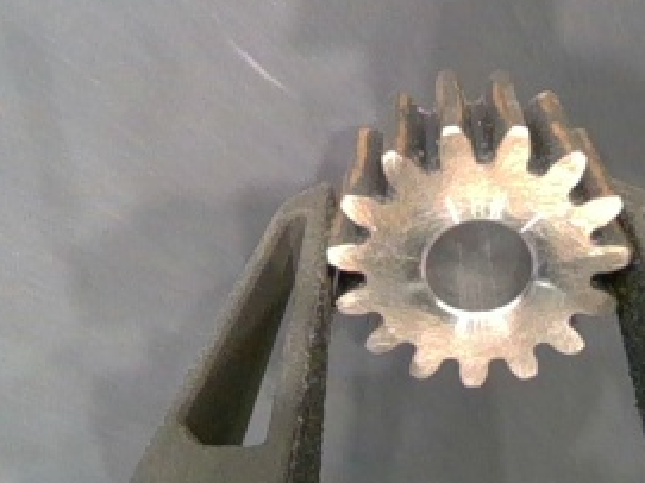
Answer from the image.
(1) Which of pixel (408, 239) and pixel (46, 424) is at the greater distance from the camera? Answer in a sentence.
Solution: My answer is pixel (46, 424).
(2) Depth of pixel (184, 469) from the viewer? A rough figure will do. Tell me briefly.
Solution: 8 centimetres, roughly.
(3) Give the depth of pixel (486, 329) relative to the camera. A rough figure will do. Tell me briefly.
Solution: Around 11 centimetres.
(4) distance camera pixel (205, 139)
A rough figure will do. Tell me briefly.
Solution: Roughly 19 centimetres from the viewpoint.
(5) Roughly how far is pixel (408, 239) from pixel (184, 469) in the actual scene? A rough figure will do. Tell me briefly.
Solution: approx 4 centimetres
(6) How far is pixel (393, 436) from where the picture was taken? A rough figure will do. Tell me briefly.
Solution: Roughly 21 centimetres.
